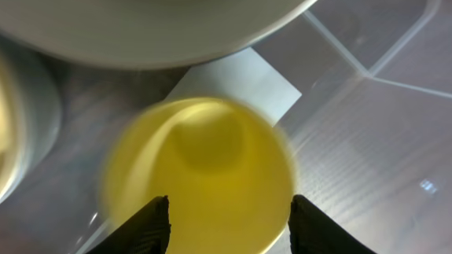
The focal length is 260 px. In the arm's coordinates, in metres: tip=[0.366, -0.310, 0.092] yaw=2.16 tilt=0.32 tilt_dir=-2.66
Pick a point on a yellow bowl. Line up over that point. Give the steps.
Yellow bowl: at (201, 153)
Spot straight below the gripper: (218, 153)
Offset right in the image ≈ -0.011 m
Offset up in the image ≈ 0.000 m
Image right, in the arm's axes = (cos(yaw), sin(yaw)) = (cos(2.16), sin(2.16)) = (-0.556, 0.831)
Image up, in the arm's axes = (-sin(yaw), cos(yaw)) = (-0.831, -0.556)
Move = offset right × image right + offset up × image up = -0.011 × (-0.556, 0.831) + 0.000 × (-0.831, -0.556) = (0.006, -0.009) m
New position = tip + move = (0.366, -0.310) + (0.006, -0.009) = (0.372, -0.319) m
Distance to move = √(0.006² + (-0.009)²) = 0.011 m
Lined up before the move (within 0.02 m)? 0.011 < 0.02, so yes
